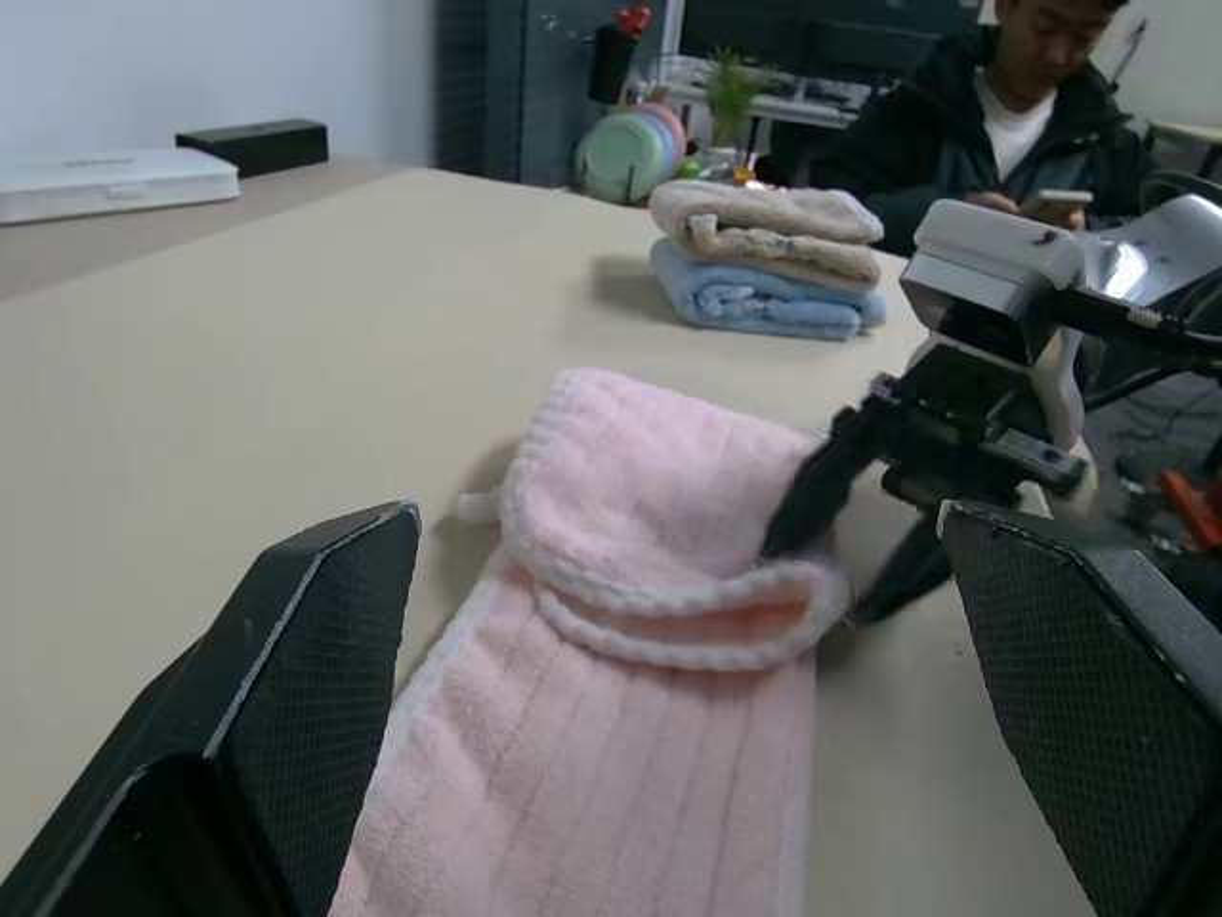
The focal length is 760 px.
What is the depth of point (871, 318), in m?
0.56
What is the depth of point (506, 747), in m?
0.21
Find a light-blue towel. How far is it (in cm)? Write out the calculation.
Pixel: (728, 297)
Opposite edges: (657, 275), (866, 329)
Span in the image = √((866 − 657)² + (329 − 275)²) = 216 px
Physical span ≈ 15.8 cm
Distance from the camera = focal length × physical span / span in the image = 760 × 15.8 / 216 = 55.6 cm
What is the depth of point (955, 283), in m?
0.24
